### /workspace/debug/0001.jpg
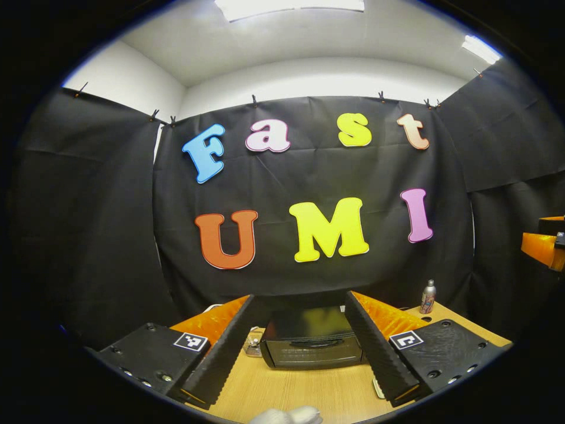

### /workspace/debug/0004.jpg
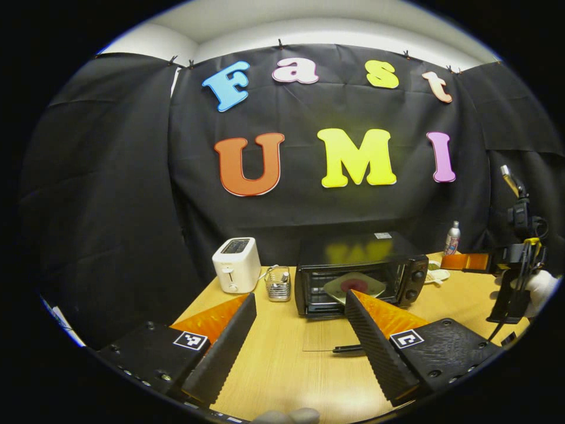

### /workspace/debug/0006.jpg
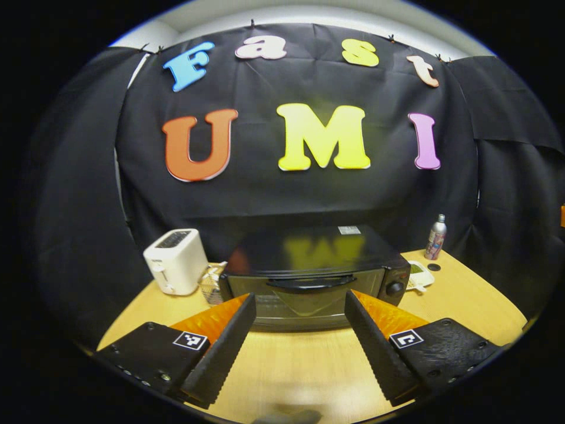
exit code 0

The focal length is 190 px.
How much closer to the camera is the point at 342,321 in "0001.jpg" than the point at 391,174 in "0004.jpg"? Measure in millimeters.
270 mm
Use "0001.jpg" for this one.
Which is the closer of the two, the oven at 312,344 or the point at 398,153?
the oven at 312,344
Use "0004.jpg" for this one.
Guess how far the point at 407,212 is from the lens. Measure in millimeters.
679 mm
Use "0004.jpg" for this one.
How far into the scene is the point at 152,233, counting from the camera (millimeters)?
639 mm
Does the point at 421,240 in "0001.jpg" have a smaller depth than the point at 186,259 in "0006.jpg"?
no
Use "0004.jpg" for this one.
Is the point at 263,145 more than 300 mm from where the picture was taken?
yes
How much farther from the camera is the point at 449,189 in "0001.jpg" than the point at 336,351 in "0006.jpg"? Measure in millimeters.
443 mm
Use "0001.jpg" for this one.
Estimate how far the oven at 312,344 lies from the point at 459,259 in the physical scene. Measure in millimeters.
915 mm
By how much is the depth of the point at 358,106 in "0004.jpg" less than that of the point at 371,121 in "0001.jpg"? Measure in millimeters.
182 mm
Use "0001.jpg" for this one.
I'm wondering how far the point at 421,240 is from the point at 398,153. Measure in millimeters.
505 mm
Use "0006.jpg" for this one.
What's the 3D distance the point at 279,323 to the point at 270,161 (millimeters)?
531 mm
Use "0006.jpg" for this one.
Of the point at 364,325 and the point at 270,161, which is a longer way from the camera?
the point at 270,161
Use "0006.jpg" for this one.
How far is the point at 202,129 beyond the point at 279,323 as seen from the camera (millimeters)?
288 mm
